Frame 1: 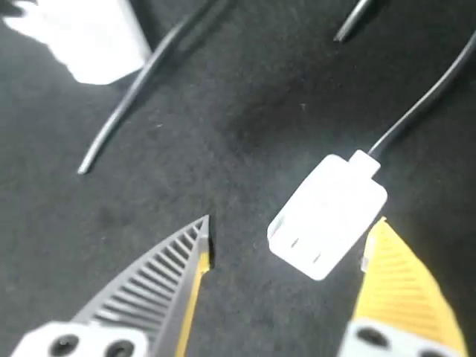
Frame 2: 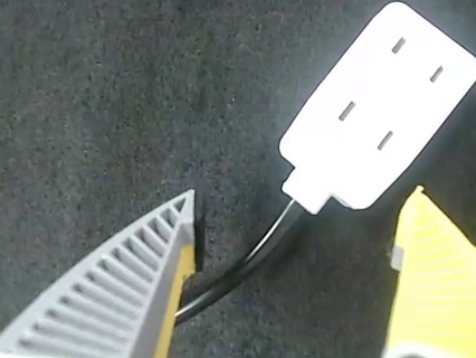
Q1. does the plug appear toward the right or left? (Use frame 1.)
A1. Right

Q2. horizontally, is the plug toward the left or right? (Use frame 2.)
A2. Right

